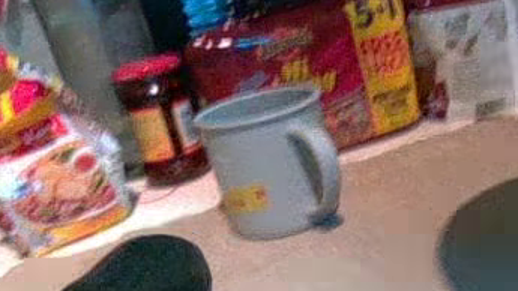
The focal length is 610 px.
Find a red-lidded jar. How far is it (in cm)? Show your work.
Position in the image: (150, 93)
Edge pixels: (143, 58), (177, 181)
Size in pixels = √((177 − 143)² + (181 − 58)²) = 128 px
Real size ≈ 10.6 cm
Depth = focal length × real size / size in pixels = 610 × 10.6 / 128 = 50.5 cm
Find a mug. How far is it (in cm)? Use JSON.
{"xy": [271, 149], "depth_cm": 34.6}
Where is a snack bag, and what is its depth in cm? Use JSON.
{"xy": [44, 168], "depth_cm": 43.0}
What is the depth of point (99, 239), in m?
0.441
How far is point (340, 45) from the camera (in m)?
0.480
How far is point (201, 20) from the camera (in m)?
0.635
